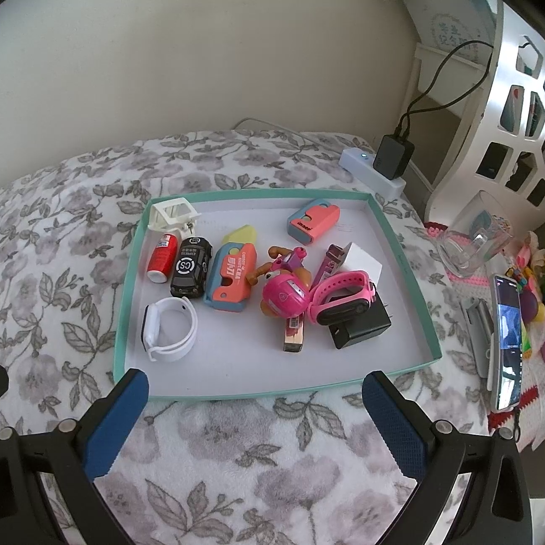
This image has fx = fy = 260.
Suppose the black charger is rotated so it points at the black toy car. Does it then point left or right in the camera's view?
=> left
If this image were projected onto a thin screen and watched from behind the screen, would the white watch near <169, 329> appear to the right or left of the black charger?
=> right
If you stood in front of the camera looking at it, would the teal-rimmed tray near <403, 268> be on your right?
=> no
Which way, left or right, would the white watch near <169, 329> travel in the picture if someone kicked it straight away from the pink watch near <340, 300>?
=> left
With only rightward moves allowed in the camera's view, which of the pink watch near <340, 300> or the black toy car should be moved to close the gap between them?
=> the black toy car
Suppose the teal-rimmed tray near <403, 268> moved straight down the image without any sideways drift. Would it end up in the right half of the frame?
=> yes
